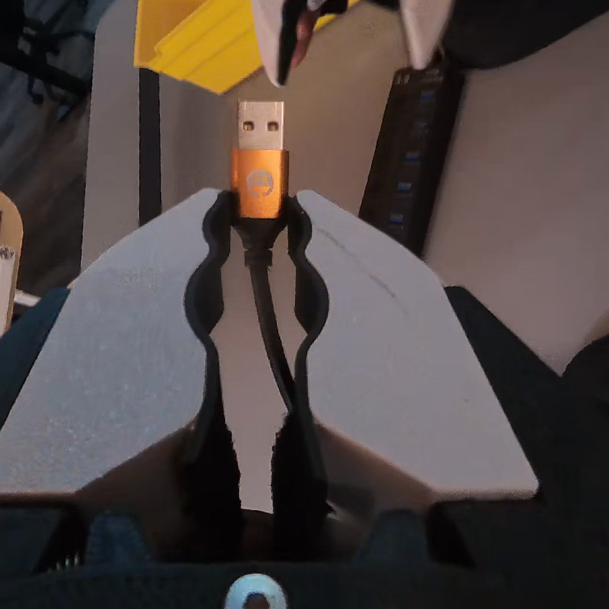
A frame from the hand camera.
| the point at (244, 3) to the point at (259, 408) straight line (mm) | 336 |
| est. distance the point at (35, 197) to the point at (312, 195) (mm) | 3161 |
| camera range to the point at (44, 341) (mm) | 81 |
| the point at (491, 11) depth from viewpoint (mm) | 337 |
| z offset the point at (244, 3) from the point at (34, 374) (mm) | 348 |
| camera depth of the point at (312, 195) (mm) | 119 |
